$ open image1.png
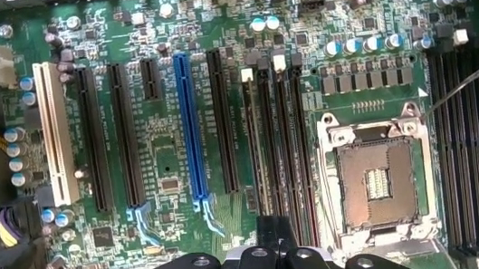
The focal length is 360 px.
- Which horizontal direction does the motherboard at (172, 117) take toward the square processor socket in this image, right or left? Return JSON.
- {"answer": "right"}
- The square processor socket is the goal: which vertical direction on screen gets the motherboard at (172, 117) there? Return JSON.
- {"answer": "down"}
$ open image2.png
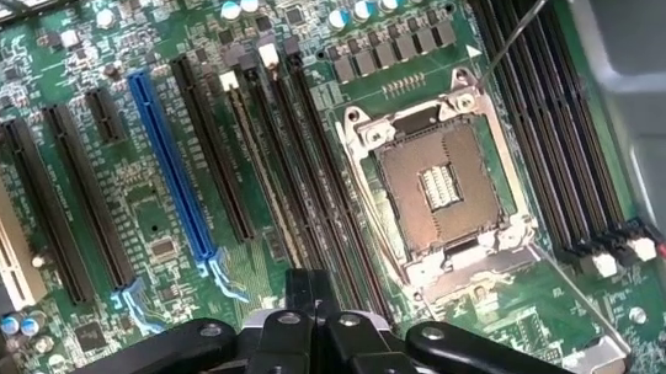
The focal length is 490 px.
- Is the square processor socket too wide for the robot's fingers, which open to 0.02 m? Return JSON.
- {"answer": true}
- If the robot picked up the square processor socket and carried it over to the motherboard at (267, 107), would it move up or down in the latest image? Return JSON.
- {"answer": "up"}
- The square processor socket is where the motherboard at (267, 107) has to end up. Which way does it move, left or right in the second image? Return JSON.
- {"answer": "right"}
